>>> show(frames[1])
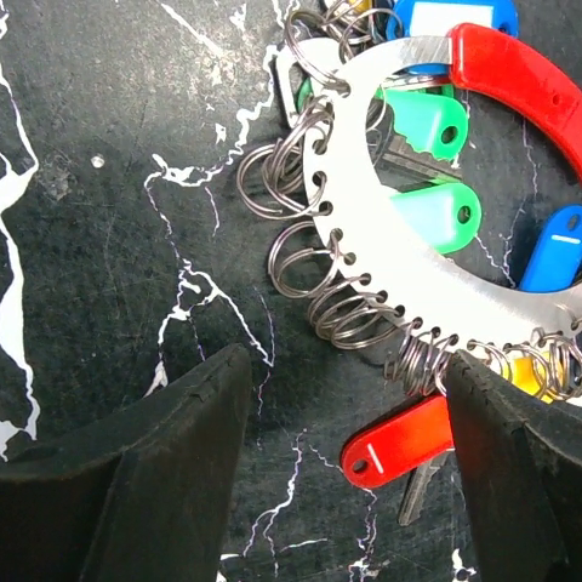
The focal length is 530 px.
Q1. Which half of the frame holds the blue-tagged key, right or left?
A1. right

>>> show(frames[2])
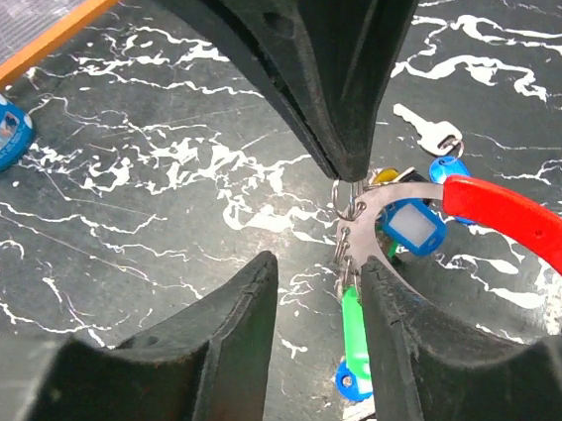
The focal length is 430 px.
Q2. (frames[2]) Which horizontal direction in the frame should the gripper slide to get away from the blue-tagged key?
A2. left

